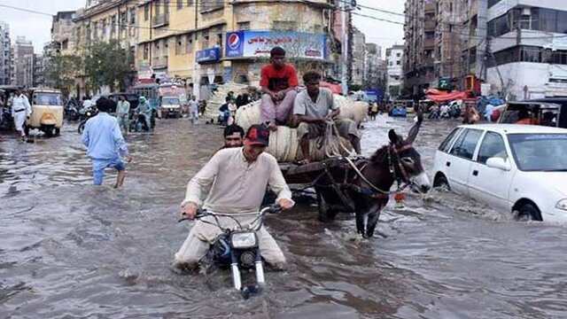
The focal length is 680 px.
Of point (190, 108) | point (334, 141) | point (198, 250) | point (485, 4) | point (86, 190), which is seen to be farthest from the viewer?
point (485, 4)

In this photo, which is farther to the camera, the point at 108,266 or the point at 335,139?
the point at 335,139

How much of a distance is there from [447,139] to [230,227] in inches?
286

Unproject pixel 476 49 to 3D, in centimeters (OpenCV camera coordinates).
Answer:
(1754, -1004, 6200)

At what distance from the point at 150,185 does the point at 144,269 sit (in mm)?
6835

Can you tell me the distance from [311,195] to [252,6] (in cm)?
3952

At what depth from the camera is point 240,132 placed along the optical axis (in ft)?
21.6

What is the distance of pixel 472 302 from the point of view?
19.7ft

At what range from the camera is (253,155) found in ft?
19.3

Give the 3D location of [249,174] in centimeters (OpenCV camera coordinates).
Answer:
(-30, 13, 602)

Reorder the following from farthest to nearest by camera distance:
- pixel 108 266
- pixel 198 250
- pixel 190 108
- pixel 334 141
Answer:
pixel 190 108 → pixel 334 141 → pixel 108 266 → pixel 198 250

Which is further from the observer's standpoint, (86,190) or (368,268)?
(86,190)

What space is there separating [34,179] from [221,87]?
94.0 feet

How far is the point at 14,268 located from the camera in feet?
23.3

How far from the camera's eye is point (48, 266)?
7227 mm

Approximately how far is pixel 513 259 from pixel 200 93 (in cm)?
5049

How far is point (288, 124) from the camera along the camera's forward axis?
9812 millimetres

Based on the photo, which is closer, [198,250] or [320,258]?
[198,250]

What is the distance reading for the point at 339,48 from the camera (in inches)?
2517

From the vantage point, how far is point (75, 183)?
44.8 feet

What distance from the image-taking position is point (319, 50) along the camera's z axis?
47.4 meters

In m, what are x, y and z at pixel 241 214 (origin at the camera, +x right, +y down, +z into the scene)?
(-0.37, 0.49, 6.05)

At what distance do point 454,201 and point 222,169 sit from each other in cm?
619
